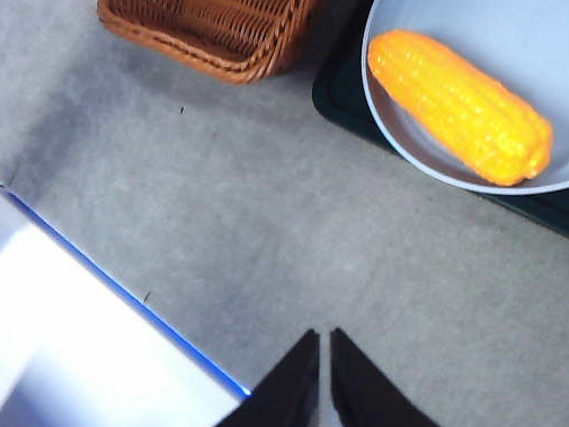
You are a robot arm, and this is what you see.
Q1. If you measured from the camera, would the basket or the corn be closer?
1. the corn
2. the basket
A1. 1

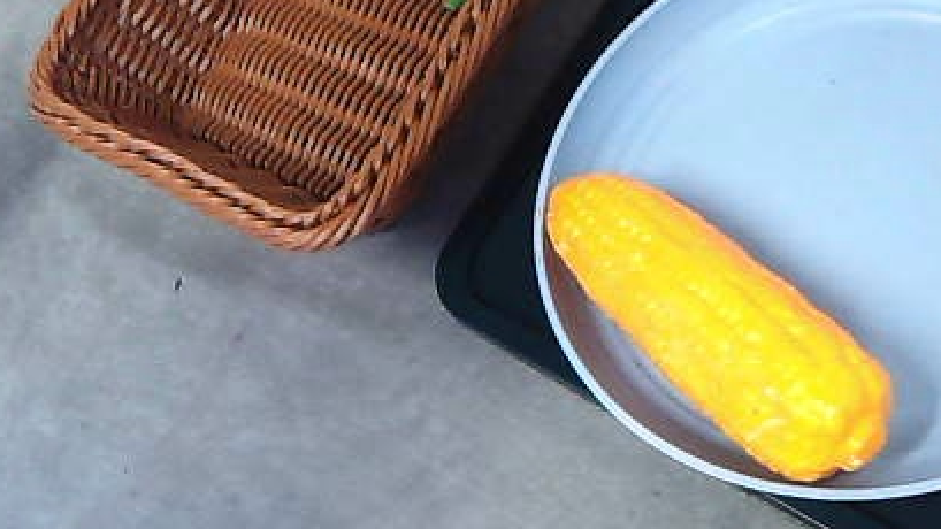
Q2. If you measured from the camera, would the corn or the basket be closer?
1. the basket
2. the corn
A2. 2

